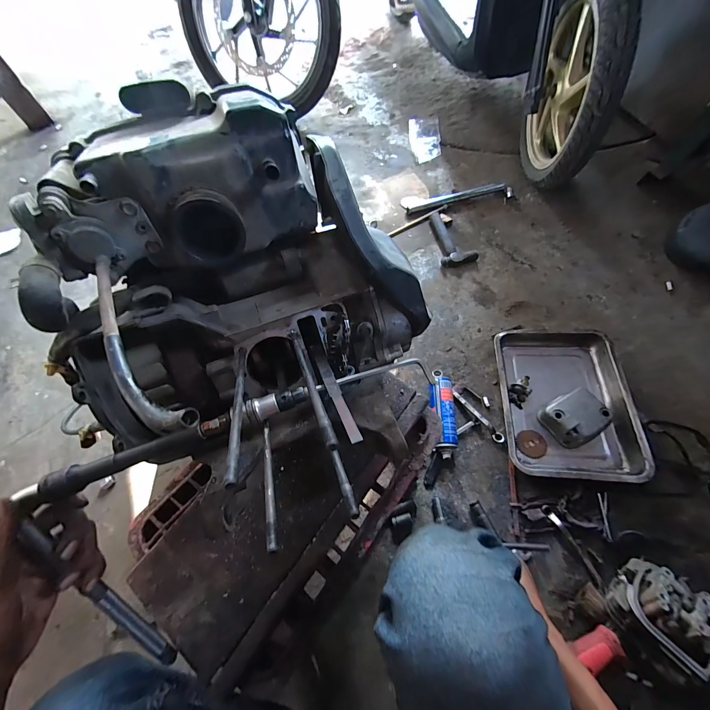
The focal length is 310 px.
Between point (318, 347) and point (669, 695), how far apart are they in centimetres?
80.9

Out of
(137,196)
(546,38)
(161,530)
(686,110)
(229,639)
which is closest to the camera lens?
(137,196)

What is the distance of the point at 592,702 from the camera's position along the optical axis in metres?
0.343

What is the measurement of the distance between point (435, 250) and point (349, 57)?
1.176 meters

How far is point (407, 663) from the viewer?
0.201m

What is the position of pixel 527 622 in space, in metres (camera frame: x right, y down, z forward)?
(0.115, 0.178, 0.209)

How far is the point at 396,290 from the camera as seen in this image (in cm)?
29.9

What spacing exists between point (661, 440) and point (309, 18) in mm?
2116

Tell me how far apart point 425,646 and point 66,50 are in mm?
2498

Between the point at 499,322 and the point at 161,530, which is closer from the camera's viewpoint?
the point at 161,530

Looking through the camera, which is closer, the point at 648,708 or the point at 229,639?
the point at 229,639

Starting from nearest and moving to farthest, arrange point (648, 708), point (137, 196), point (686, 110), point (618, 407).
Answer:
1. point (137, 196)
2. point (648, 708)
3. point (618, 407)
4. point (686, 110)

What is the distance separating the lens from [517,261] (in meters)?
0.936

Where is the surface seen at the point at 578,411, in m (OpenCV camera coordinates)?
(0.477, 0.120, 0.670)

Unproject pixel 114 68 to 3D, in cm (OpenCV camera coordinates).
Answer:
(-110.3, -131.0, 143.7)

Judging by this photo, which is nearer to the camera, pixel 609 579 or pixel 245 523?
pixel 245 523

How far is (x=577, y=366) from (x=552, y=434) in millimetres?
192

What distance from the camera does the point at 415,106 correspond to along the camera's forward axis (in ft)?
4.076

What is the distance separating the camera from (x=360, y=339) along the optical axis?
1.058ft

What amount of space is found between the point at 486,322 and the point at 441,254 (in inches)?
9.98

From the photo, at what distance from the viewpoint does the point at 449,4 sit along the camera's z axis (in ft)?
3.467

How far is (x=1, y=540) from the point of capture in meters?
0.229

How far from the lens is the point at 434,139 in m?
1.122
